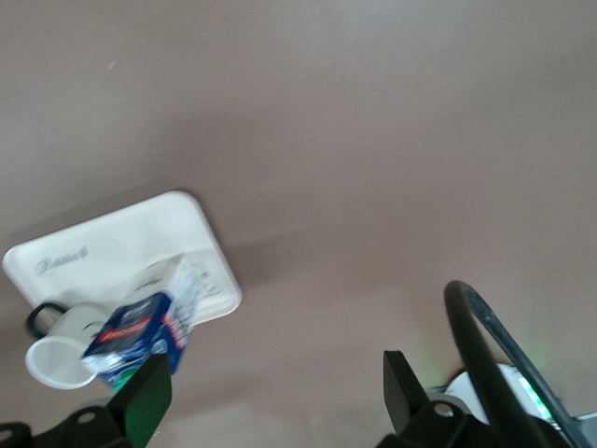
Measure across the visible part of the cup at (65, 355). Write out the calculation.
Physical size ≈ 11.7 cm
Opposite edges: (65, 388), (67, 308)
Size in pixels = sqrt((67 - 65)^2 + (388 - 308)^2) = 80 px
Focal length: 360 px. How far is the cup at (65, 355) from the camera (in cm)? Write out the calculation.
Depth = focal length * physical size / size in pixels = 360 * 11.7 / 80 = 52.6 cm
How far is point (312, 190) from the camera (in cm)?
52.0
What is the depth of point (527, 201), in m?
0.546
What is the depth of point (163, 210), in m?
0.514
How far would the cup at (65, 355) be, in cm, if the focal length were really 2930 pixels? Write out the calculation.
Depth = focal length * physical size / size in pixels = 2930 * 11.7 / 80 = 428.5 cm
